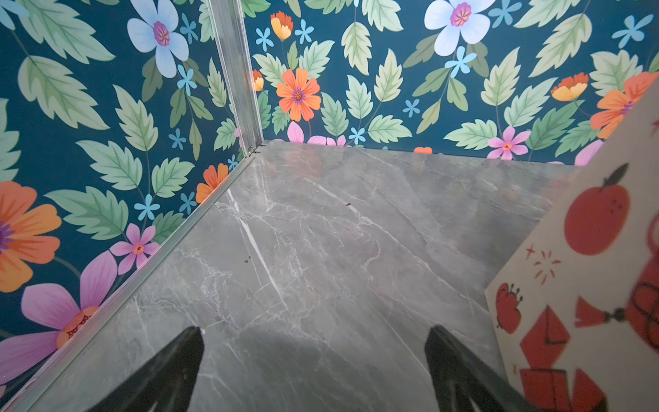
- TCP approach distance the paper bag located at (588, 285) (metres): 0.021
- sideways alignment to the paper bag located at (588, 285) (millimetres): right 132
